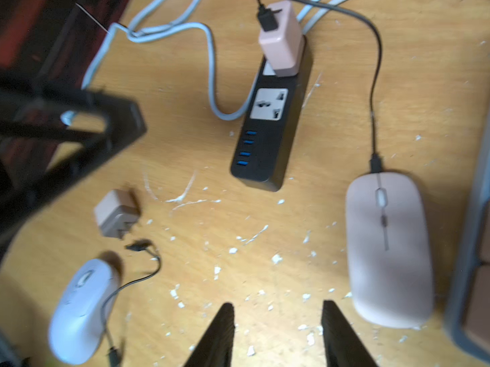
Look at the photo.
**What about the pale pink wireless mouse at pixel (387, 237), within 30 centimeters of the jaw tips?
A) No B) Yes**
B

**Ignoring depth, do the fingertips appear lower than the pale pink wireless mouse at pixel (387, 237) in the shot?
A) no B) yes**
B

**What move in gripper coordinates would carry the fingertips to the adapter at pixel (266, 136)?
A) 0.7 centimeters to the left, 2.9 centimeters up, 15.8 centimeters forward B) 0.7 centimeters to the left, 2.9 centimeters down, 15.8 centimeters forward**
A

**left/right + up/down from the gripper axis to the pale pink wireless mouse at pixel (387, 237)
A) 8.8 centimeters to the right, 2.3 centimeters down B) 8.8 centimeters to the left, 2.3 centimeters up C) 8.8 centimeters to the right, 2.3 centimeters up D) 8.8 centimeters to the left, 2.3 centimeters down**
A

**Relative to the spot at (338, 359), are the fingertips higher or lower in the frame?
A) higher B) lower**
A

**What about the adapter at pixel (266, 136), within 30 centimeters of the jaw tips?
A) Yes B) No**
A

